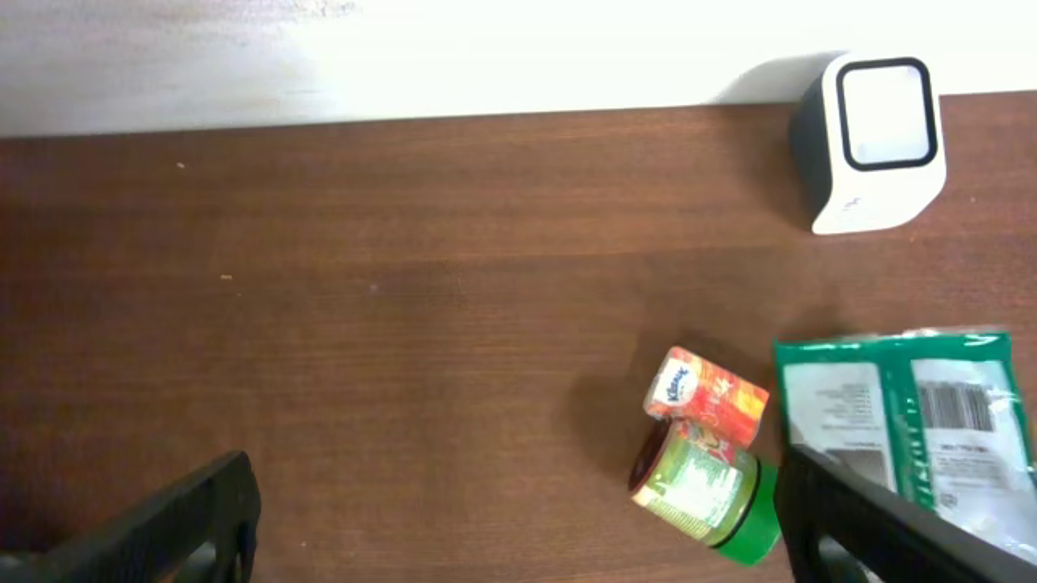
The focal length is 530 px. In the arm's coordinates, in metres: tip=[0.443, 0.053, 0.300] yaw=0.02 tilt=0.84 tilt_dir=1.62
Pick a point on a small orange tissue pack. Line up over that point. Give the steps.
Small orange tissue pack: pixel (708, 397)
Going straight down, the gripper lands at: (527, 496)
Error right in the image: about 0.119 m
Error up in the image: about 0.061 m
Image right, in the arm's axes = (cos(yaw), sin(yaw)) = (cos(0.02), sin(0.02)) = (1.000, 0.020)
Image up, in the arm's axes = (-sin(yaw), cos(yaw)) = (-0.020, 1.000)
Move = error right * image right + error up * image up = 0.119 * (1.000, 0.020) + 0.061 * (-0.020, 1.000) = (0.118, 0.063) m
New position = tip + move = (0.443, 0.053) + (0.118, 0.063) = (0.561, 0.116) m
Length of the move = sqrt(0.118^2 + 0.063^2) = 0.134 m
Lined up to begin with (within 0.02 m)? 0.134 >= 0.02, so no
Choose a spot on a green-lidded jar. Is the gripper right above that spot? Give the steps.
Green-lidded jar: pixel (705, 493)
Going straight down, the gripper lands at: (527, 496)
Error right in the image: about 0.111 m
Error up in the image: about 0.002 m
Image right, in the arm's axes = (cos(yaw), sin(yaw)) = (cos(0.02), sin(0.02)) = (1.000, 0.020)
Image up, in the arm's axes = (-sin(yaw), cos(yaw)) = (-0.020, 1.000)
Move = error right * image right + error up * image up = 0.111 * (1.000, 0.020) + 0.002 * (-0.020, 1.000) = (0.111, 0.004) m
New position = tip + move = (0.443, 0.053) + (0.111, 0.004) = (0.554, 0.057) m
Length of the move = sqrt(0.111^2 + 0.004^2) = 0.111 m
Lined up (within 0.02 m)? 0.111 >= 0.02, so no
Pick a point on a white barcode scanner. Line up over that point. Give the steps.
White barcode scanner: pixel (867, 136)
Going straight down, the gripper lands at: (527, 496)
Error right in the image: about 0.260 m
Error up in the image: about 0.257 m
Image right, in the arm's axes = (cos(yaw), sin(yaw)) = (cos(0.02), sin(0.02)) = (1.000, 0.020)
Image up, in the arm's axes = (-sin(yaw), cos(yaw)) = (-0.020, 1.000)
Move = error right * image right + error up * image up = 0.260 * (1.000, 0.020) + 0.257 * (-0.020, 1.000) = (0.255, 0.262) m
New position = tip + move = (0.443, 0.053) + (0.255, 0.262) = (0.698, 0.315) m
Length of the move = sqrt(0.255^2 + 0.262^2) = 0.366 m
Lined up to begin with (within 0.02 m)? 0.366 >= 0.02, so no
